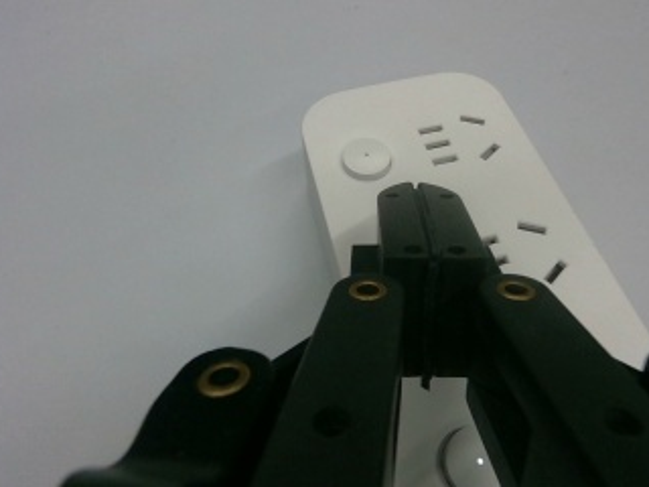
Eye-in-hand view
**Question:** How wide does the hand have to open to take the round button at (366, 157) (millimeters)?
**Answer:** 14 millimeters

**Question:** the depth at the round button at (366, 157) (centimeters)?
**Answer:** 13.2 centimeters

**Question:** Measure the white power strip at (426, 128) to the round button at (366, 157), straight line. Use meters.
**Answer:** 0.024 meters

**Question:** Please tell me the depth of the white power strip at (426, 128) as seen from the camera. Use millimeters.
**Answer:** 140 millimeters

